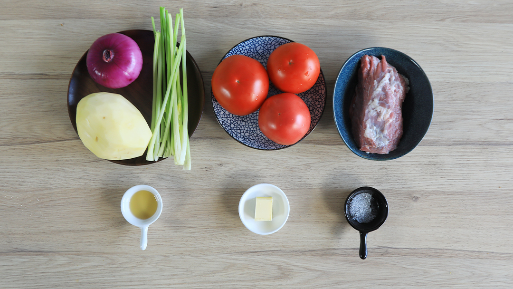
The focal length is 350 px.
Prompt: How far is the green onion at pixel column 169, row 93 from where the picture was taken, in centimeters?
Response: The camera is 49.1 cm from the green onion at pixel column 169, row 93.

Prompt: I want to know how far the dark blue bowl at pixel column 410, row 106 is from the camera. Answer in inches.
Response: The depth is 20.5 in.

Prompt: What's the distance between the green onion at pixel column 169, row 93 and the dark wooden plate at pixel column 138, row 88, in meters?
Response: It comes to 0.054 m.

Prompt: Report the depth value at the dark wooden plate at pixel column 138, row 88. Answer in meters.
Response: Depth: 0.510 m.

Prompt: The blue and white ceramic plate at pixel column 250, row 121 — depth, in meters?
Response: Maybe 0.512 m.

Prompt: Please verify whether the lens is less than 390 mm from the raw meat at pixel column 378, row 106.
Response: no

